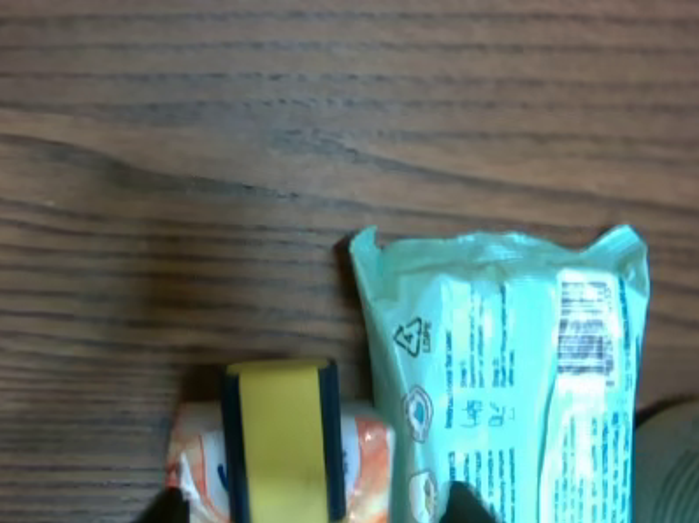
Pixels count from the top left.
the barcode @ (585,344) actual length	0.9 in
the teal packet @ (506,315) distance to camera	5.4 in
